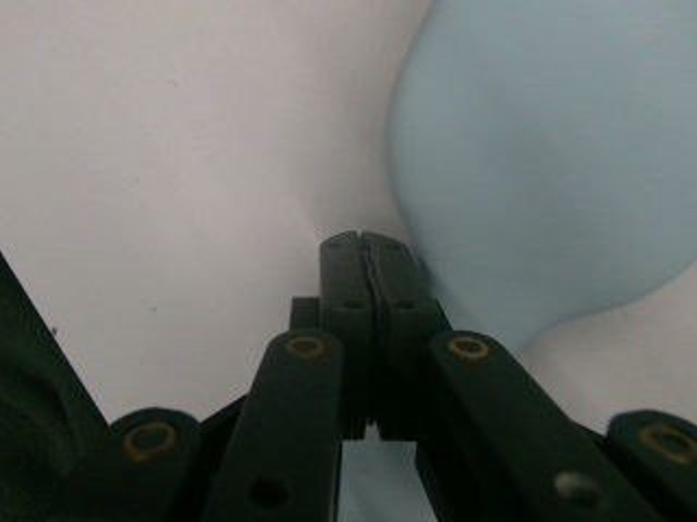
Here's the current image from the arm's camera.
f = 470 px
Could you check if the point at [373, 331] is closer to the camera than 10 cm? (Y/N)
Y
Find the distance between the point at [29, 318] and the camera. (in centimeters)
19 cm
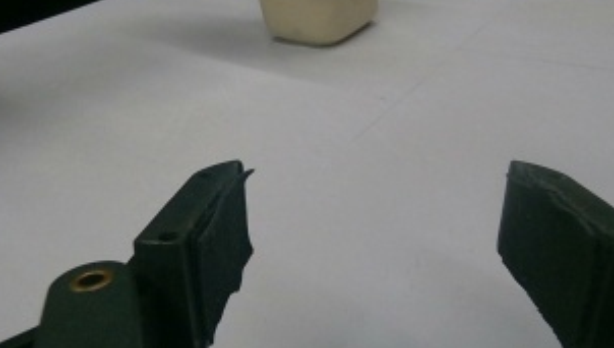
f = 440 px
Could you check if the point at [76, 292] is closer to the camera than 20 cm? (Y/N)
Y
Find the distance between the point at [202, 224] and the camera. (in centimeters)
8 cm
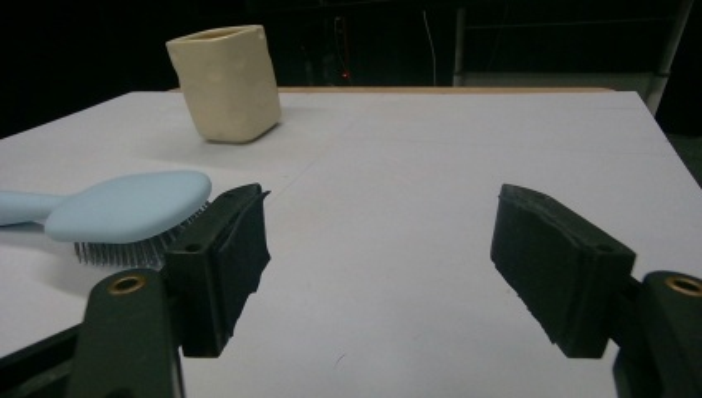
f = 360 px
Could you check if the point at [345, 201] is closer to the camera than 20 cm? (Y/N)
N
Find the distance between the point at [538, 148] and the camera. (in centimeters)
30 cm
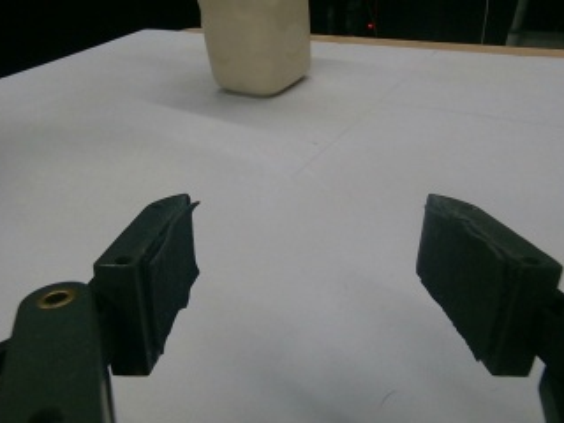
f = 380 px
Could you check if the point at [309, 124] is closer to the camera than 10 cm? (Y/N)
N
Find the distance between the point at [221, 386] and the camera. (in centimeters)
14 cm
